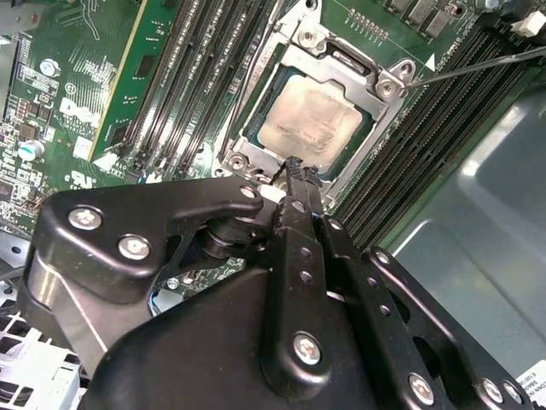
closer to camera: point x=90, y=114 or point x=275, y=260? point x=275, y=260
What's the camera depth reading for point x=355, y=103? 0.166 m
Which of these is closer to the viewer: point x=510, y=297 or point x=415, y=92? point x=510, y=297
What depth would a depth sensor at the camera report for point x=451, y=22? 0.157 m
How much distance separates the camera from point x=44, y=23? 0.148 m
